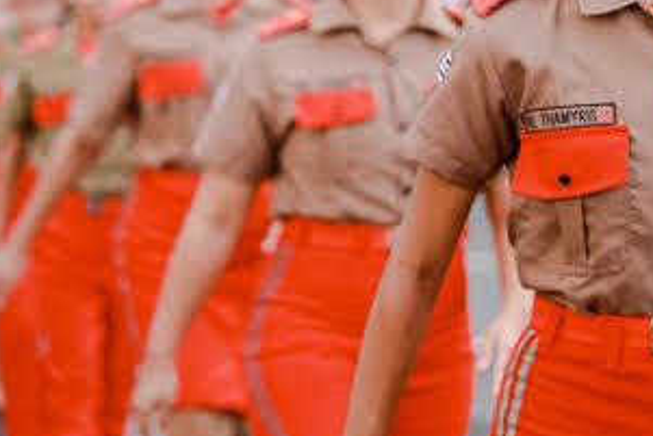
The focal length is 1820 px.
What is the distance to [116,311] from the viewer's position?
667cm

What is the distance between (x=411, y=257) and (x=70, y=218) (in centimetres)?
399

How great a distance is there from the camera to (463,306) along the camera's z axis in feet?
13.3

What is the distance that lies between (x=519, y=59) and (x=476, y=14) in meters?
0.11

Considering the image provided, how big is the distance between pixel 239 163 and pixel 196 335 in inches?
33.1

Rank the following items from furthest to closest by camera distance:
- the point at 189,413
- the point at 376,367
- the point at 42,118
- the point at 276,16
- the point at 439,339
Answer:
the point at 42,118
the point at 276,16
the point at 189,413
the point at 439,339
the point at 376,367

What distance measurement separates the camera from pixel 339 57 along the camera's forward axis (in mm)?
4291

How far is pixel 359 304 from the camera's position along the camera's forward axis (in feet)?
13.2

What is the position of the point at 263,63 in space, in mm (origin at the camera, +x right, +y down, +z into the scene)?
(-149, -364, 4306)

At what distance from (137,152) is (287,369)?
184 cm

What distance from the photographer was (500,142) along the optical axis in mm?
2830

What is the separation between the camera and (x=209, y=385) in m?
4.88

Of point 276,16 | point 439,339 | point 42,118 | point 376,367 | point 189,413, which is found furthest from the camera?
point 42,118

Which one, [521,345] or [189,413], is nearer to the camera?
[521,345]

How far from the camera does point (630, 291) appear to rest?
2767 millimetres

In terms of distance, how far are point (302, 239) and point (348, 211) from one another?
0.12 meters

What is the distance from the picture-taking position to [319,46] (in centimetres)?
431

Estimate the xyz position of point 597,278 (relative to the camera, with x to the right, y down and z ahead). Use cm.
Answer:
(41, 9, 278)

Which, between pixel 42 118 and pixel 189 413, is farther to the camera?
pixel 42 118

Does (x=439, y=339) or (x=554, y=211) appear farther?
(x=439, y=339)

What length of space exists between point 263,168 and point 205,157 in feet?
0.47

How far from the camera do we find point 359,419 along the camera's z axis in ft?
9.34

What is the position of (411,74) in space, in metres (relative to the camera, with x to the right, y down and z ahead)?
(0.20, -0.34, 4.29)
